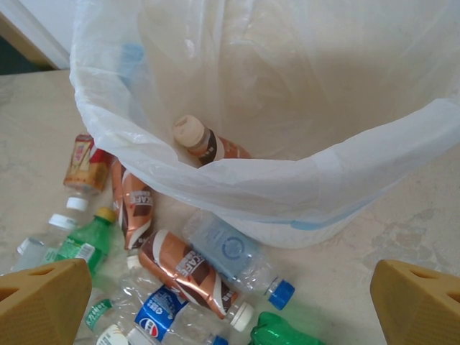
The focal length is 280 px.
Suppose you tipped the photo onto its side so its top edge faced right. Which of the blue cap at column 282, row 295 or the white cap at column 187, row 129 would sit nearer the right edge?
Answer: The white cap
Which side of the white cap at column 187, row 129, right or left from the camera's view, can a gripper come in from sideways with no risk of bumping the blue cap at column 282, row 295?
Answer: Left
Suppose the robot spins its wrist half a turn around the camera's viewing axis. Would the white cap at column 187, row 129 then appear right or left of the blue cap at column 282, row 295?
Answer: Right
